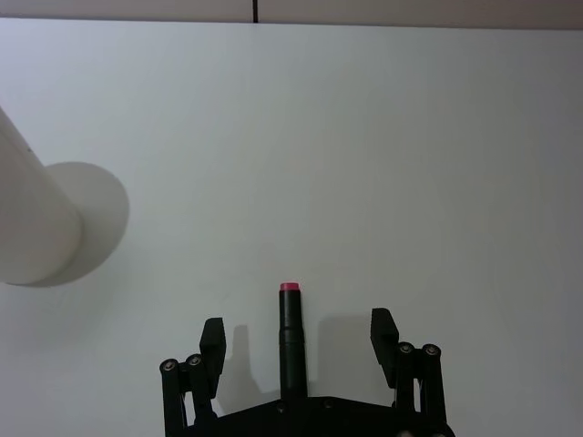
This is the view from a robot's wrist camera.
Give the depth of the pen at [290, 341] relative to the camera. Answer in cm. It's about 21.9 cm away.
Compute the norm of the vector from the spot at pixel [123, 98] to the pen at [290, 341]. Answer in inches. Somewhere around 9.5 in.
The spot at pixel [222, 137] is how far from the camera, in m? 0.291 m, roughly.
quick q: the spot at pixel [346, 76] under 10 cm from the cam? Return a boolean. false
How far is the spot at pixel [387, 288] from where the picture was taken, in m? Looks like 0.257 m.
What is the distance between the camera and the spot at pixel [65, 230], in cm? 22.1 cm from the camera.
